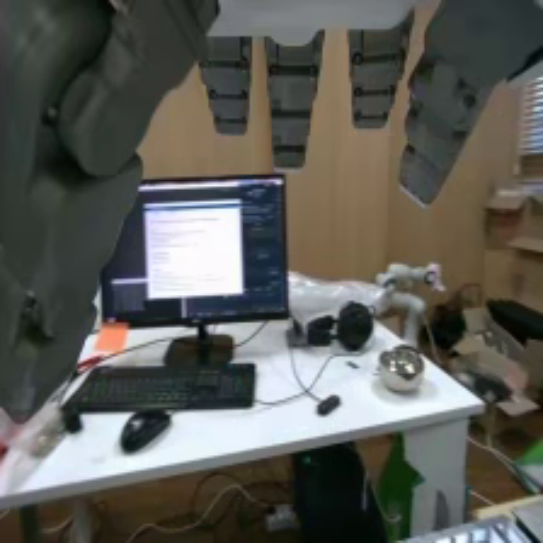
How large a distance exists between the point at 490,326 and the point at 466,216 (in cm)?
92.7

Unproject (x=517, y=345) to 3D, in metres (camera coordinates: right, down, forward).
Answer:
(1.569, 0.366, 2.132)

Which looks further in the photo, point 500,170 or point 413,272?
point 500,170

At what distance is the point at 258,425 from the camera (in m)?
0.71

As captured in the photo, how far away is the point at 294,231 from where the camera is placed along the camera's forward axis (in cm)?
262.7

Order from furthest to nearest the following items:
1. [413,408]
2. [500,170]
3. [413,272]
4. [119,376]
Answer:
1. [500,170]
2. [413,272]
3. [119,376]
4. [413,408]

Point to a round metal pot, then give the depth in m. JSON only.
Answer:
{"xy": [401, 369], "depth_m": 0.808}

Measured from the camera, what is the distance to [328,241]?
2.68 m

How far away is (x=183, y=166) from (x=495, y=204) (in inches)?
107.64

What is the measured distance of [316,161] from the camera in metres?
2.59

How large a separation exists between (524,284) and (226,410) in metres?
2.94

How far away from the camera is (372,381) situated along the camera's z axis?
852mm

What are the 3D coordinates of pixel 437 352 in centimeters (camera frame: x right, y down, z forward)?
(140.9, 53.8, 286.8)

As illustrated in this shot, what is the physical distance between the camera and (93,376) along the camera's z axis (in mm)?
867

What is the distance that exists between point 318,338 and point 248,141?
180.5 centimetres

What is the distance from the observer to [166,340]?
43.47 inches

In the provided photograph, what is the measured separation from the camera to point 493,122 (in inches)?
117.57

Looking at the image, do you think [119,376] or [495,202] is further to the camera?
[495,202]
